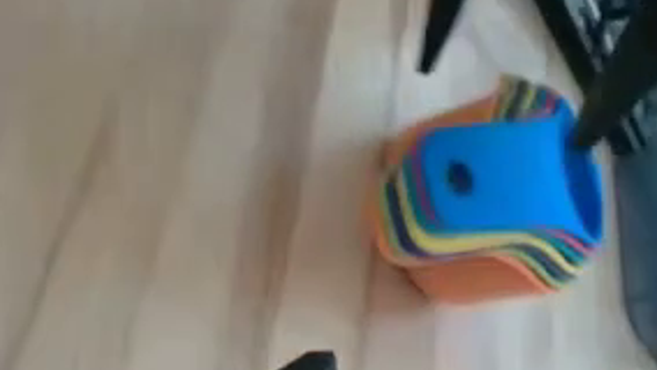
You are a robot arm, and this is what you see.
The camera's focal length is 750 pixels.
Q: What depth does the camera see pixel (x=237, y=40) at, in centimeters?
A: 24.8 centimeters.
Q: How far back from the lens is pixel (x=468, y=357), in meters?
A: 0.328 meters.
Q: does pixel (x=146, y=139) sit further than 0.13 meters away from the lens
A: Yes.
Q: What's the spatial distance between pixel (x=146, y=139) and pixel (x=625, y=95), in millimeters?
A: 121 millimeters.
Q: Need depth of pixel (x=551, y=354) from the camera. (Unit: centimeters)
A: 42.1 centimeters.
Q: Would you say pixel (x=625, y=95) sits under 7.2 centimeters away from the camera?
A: No.
